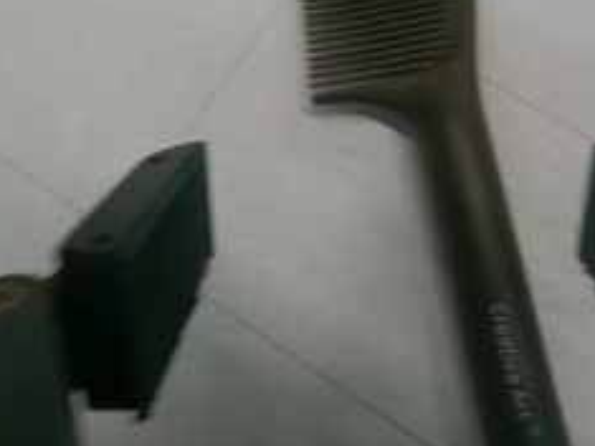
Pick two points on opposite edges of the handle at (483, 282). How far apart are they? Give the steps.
Actual size ≈ 1.7 cm
Endpoints: (455, 290), (523, 272)
Size in the image = sqrt((523 - 455)^2 + (290 - 272)^2) = 70 px
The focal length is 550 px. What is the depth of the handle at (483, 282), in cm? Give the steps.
Depth = focal length * actual size / size in the image = 550 * 1.7 / 70 = 13.4 cm
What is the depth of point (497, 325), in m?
0.13
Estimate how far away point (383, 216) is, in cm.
15.1
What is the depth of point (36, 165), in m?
0.15
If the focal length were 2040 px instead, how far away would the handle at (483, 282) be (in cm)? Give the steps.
Depth = focal length * actual size / size in the image = 2040 * 1.7 / 70 = 49.5 cm
